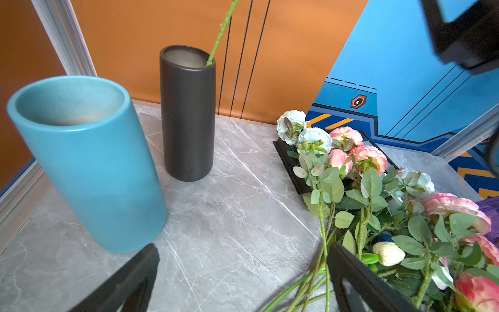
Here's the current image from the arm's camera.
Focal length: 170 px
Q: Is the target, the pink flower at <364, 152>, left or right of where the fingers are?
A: Right.
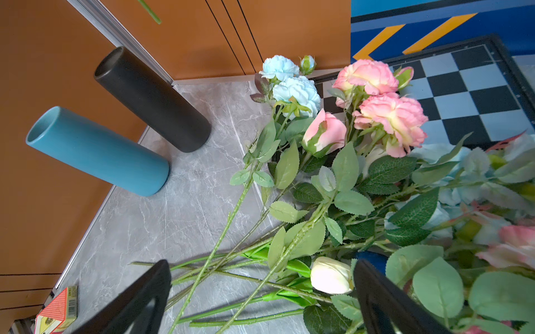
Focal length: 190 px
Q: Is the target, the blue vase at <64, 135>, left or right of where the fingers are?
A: Left.
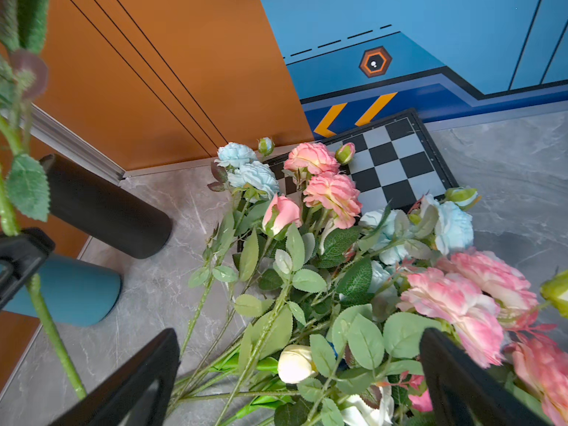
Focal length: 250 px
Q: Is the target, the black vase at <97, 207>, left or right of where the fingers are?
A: Left.
